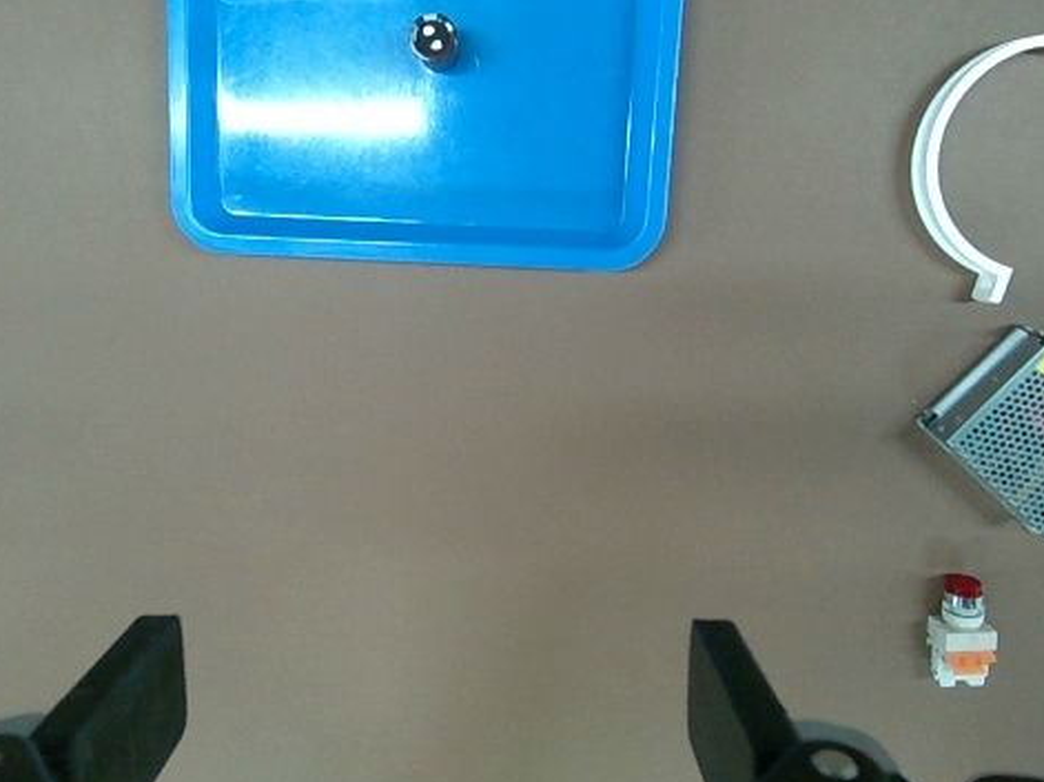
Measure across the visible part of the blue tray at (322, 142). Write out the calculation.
Physical span ≈ 33.4 cm
Edge pixels: (170, 42), (677, 61)
Apparent span = √((677 - 170)² + (61 - 42)²) = 507 px
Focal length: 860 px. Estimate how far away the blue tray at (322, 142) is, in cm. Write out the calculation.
Depth = focal length × physical span / apparent span = 860 × 33.4 / 507 = 56.7 cm
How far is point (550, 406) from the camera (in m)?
0.625
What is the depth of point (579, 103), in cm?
58.6
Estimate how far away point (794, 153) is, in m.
0.588
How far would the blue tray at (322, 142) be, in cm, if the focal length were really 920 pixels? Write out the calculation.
Depth = focal length × physical span / apparent span = 920 × 33.4 / 507 = 60.6 cm
